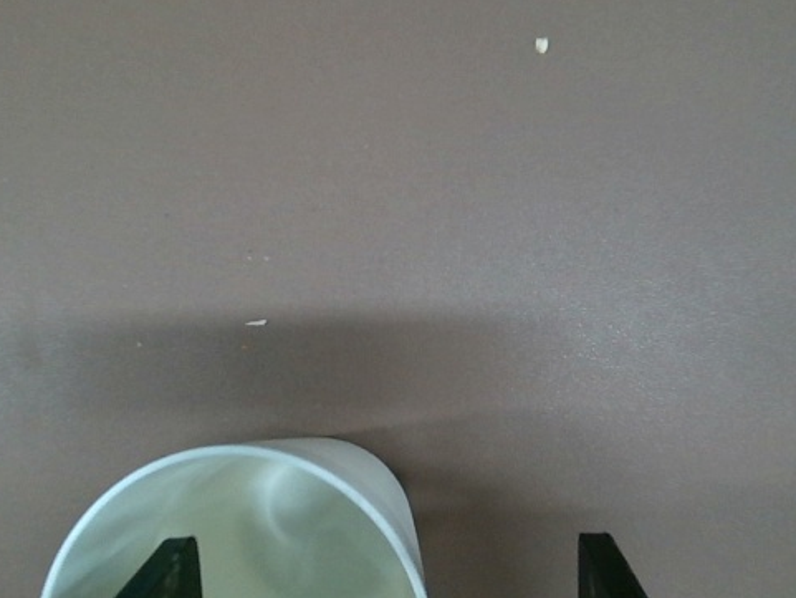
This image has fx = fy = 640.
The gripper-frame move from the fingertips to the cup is 2.4 cm to the left, 3.1 cm down and 2.7 cm forward.
